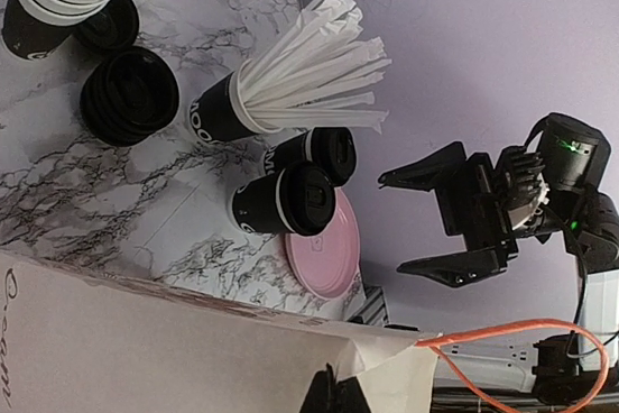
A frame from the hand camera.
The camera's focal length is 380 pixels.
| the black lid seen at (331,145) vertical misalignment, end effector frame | down: 0.061 m |
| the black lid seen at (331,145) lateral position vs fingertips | left: 0.003 m |
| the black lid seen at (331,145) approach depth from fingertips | 0.396 m |
